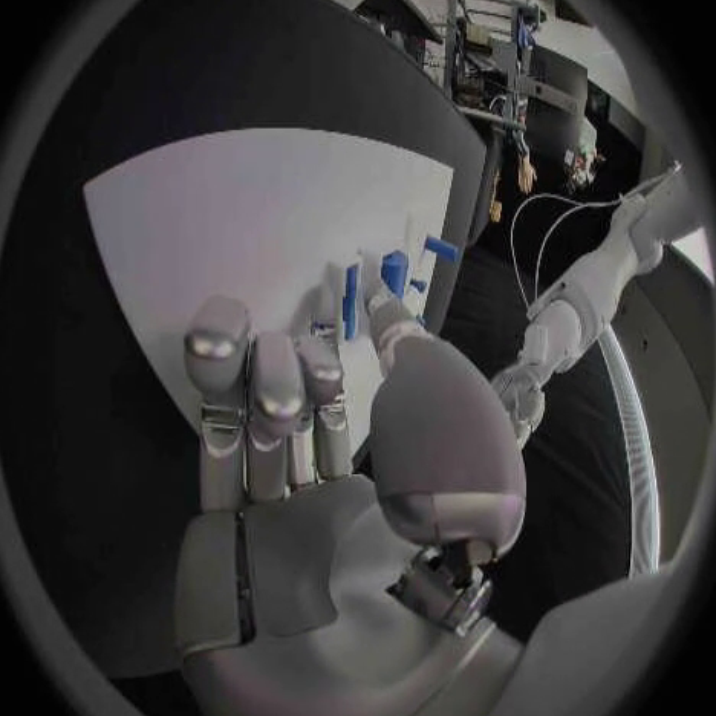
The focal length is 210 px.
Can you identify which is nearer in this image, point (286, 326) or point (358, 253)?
point (286, 326)

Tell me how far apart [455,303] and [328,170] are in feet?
5.525

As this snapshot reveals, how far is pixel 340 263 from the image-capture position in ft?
0.465

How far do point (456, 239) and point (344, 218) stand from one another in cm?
44.4

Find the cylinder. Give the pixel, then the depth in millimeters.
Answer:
(393, 273), 154 millimeters

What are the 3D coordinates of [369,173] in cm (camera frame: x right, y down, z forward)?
(0.9, -10.7, 12.6)

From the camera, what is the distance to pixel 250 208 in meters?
0.076

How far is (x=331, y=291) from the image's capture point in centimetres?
14.5

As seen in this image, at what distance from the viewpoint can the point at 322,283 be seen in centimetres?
13.5

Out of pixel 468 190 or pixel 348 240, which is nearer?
pixel 348 240

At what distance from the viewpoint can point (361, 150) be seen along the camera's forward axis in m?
0.112

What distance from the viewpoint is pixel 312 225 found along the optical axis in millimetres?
109

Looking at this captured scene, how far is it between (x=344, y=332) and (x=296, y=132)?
0.375 feet

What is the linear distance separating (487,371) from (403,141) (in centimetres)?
133.2

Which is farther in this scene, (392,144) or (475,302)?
(475,302)

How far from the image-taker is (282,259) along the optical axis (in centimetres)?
10.2

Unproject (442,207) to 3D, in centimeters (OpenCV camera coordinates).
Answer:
(13.5, -18.9, 27.5)

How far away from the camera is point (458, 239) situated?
0.466 metres
